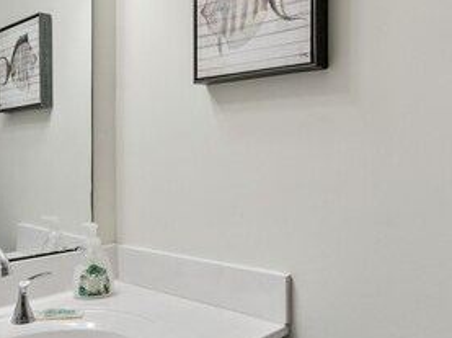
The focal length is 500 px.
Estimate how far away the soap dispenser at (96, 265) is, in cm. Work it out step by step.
Edges: (92, 222), (92, 299)
Actual span ~ 20.1 cm
Span in the image = 299 - 222 = 77 px
Distance from the camera = focal length * actual span / span in the image = 500 * 20.1 / 77 = 130.5 cm
